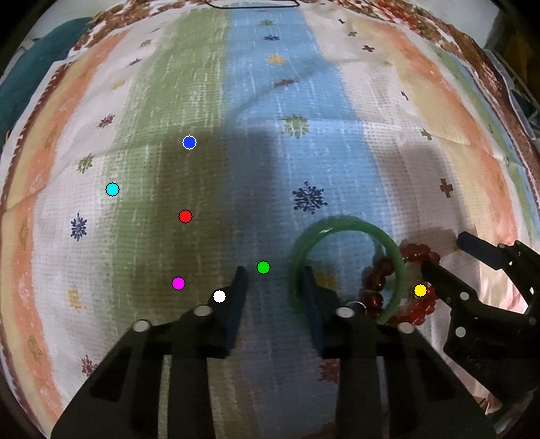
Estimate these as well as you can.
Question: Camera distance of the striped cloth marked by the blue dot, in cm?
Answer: roughly 14.1 centimeters

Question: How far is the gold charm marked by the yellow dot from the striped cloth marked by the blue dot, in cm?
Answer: roughly 20.9 centimeters

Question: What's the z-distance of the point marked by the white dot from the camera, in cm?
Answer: roughly 8.8 centimeters

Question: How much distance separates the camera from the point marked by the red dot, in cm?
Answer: roughly 12.6 centimeters

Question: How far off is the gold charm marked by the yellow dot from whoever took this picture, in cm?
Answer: roughly 12.2 centimeters

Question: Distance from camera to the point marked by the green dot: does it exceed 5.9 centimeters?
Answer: yes

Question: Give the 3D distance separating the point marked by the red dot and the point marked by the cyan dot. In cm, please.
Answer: roughly 7.2 centimeters

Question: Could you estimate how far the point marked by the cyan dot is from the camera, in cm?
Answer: roughly 12.5 centimeters

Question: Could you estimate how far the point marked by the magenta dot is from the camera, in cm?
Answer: roughly 11.4 centimeters

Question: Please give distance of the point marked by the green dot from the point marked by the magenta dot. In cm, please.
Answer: roughly 5.3 centimeters

